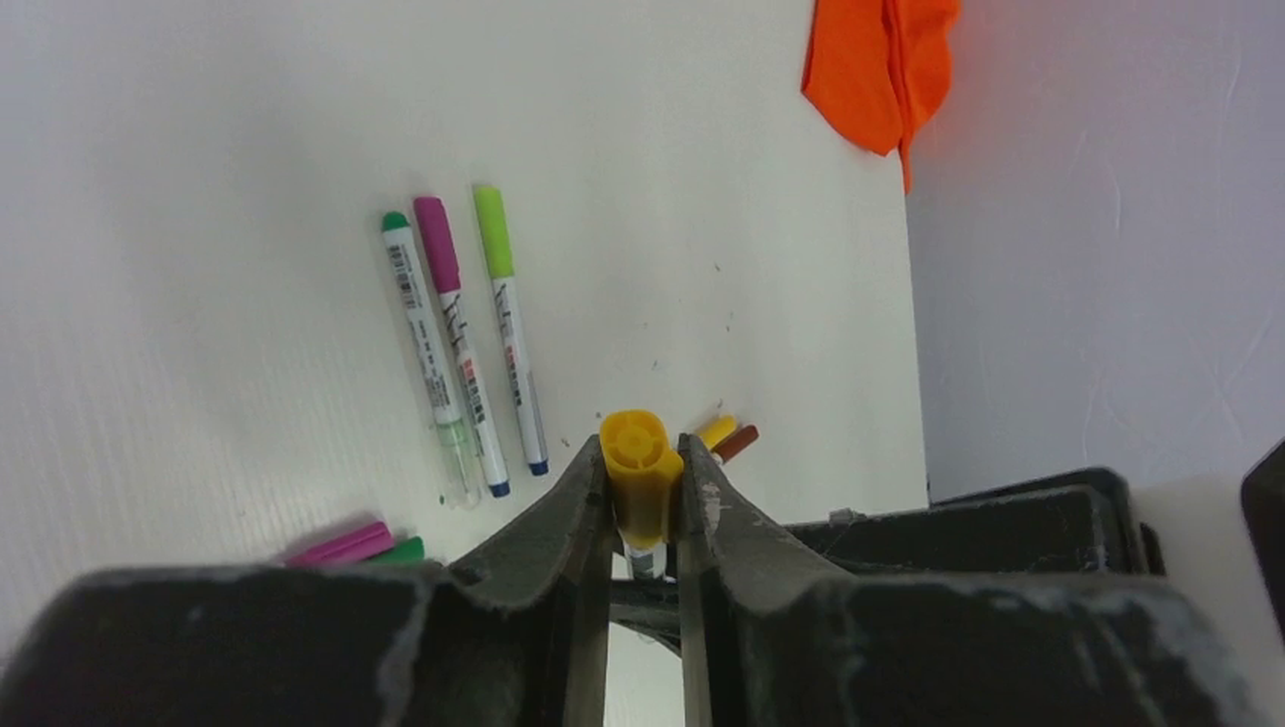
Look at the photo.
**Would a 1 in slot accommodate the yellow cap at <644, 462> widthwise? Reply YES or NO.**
YES

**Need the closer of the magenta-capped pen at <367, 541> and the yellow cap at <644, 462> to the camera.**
the yellow cap

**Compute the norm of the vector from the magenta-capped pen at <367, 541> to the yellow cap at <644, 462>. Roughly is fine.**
0.20 m

